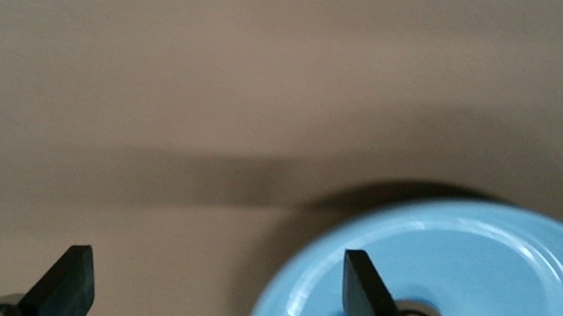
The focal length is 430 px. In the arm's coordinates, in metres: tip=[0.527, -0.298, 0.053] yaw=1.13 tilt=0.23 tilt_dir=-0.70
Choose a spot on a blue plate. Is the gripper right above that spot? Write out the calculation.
Blue plate: pixel (492, 263)
Going straight down, the gripper lands at: (232, 192)
Offset right in the picture ≈ 0.133 m
Offset up in the picture ≈ -0.035 m
Picture right, in the arm's axes = (cos(yaw), sin(yaw)) = (cos(1.13), sin(1.13)) = (0.427, 0.904)
Picture up, in the arm's axes = (-sin(yaw), cos(yaw)) = (-0.904, 0.427)
Move = offset right · picture right + offset up · picture up = 0.133 · (0.427, 0.904) + (-0.035) · (-0.904, 0.427) = (0.088, 0.105) m
Target = tip + move = (0.527, -0.298) + (0.088, 0.105) = (0.615, -0.193) m
Length of the move = √(0.088² + 0.105²) = 0.137 m
Lined up (within 0.02 m)? 0.137 ≥ 0.02, so no
